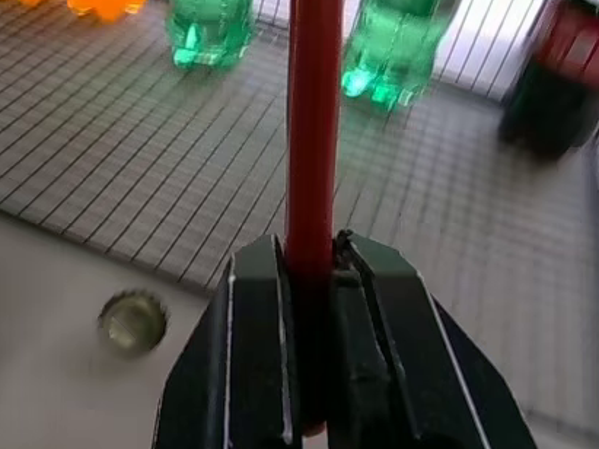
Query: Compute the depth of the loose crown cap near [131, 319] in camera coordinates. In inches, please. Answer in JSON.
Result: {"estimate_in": 9.4}
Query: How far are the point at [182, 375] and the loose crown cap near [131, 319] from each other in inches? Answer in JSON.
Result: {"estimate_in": 7.3}
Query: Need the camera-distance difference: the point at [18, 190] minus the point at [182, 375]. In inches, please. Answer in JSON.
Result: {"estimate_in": 8.4}
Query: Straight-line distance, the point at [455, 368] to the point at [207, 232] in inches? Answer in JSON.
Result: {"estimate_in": 8.7}
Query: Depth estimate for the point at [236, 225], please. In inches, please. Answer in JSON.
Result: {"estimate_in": 11.2}
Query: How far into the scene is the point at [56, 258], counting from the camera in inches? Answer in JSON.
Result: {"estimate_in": 10.0}
